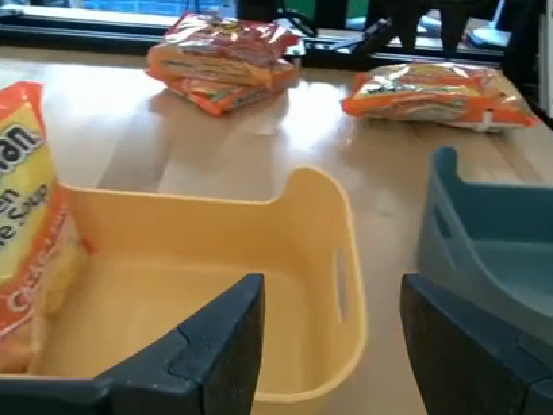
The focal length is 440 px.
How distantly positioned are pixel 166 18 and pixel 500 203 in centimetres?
56.5

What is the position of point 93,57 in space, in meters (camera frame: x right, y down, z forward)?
(-0.230, -0.189, 0.560)

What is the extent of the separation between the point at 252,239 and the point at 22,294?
4.90 inches

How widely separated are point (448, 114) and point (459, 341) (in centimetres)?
41.8

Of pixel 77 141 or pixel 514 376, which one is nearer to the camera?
pixel 514 376

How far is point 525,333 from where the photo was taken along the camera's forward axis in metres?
0.072

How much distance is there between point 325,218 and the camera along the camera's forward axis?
24.8 centimetres

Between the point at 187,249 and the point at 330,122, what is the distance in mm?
251

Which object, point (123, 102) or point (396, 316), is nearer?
point (396, 316)

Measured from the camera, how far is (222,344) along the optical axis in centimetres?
6.9

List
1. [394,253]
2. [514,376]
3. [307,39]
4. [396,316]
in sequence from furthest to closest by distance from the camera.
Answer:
1. [307,39]
2. [394,253]
3. [396,316]
4. [514,376]

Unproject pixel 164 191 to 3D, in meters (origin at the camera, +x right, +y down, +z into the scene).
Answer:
(-0.089, -0.013, 0.352)

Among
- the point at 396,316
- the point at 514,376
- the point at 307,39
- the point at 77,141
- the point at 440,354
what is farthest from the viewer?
the point at 307,39

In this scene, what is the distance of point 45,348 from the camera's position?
229 mm

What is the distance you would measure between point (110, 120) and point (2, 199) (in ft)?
0.846

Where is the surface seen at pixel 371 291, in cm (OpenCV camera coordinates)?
(6.2, 5.5, 28.3)

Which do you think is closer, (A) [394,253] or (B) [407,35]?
(A) [394,253]

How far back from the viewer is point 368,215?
34.7cm

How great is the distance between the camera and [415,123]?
18.89 inches

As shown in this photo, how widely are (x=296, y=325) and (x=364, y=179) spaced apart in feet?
0.580

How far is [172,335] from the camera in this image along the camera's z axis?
0.073m

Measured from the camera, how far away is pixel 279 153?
41.0cm

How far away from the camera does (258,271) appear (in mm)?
281
